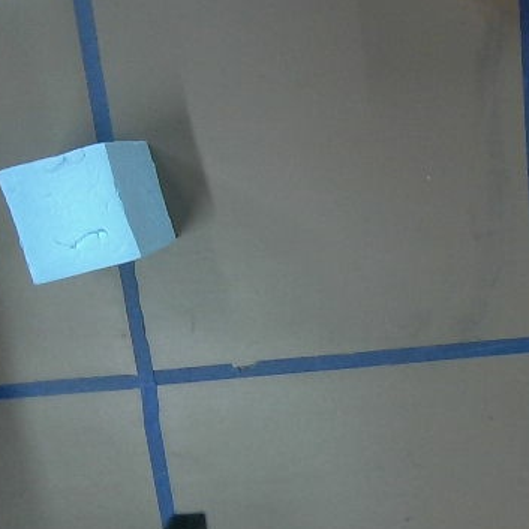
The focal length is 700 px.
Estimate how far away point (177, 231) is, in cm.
40.9
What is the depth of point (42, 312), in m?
0.423
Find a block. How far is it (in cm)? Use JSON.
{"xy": [86, 206], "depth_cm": 34.8}
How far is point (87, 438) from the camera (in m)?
0.439
